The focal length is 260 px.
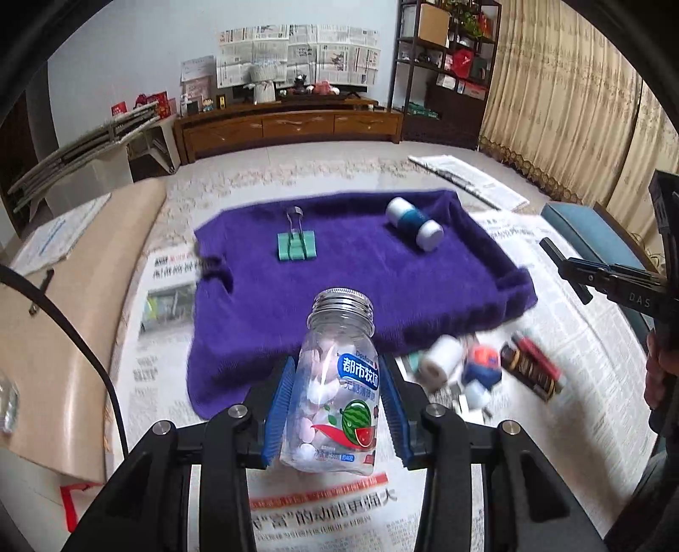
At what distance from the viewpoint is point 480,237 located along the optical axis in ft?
1.00

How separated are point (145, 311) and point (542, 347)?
0.45m

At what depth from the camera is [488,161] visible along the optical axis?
2.10 m

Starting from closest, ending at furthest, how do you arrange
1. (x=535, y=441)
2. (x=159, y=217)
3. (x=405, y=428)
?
(x=405, y=428) → (x=535, y=441) → (x=159, y=217)

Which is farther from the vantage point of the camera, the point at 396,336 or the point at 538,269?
the point at 538,269

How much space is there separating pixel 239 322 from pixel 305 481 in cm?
14.0

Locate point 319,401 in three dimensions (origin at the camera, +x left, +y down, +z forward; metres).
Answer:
(0.006, 0.039, 0.090)

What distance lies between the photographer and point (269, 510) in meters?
0.13

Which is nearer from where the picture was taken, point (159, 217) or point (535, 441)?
point (535, 441)

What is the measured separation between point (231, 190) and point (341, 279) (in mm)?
292

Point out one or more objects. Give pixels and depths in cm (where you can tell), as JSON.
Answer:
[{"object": "white roll", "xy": [441, 361], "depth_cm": 18.7}, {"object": "blue-orange jar", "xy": [482, 365], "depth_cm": 19.3}, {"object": "clear candy bottle", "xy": [335, 382]}, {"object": "beige bench", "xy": [64, 297]}, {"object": "dark striped box", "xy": [533, 367], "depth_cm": 20.0}, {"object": "purple towel", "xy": [361, 272], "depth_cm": 27.9}]

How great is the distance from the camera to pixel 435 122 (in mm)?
1972

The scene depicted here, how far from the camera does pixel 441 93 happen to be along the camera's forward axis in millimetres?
1809

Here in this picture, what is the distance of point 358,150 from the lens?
1753 millimetres

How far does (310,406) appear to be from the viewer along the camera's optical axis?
9.0 cm

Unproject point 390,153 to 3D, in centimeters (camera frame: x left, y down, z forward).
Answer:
(-42.5, -110.2, 178.0)

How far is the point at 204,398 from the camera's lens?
0.566ft

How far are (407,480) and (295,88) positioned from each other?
2.22m
